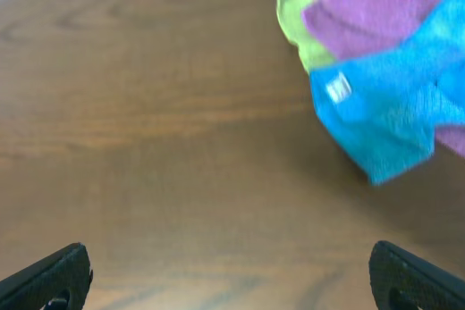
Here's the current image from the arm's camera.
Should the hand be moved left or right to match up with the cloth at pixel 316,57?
The cloth at pixel 316,57 is positioned to the gripper's right.
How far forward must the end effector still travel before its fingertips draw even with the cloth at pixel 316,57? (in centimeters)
Along the gripper's pointing direction, the cloth at pixel 316,57 lies ahead of the fingertips by 30.9 cm.
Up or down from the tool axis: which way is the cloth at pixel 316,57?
To aim directly at the cloth at pixel 316,57, the end effector must shift, in its own frame, up.
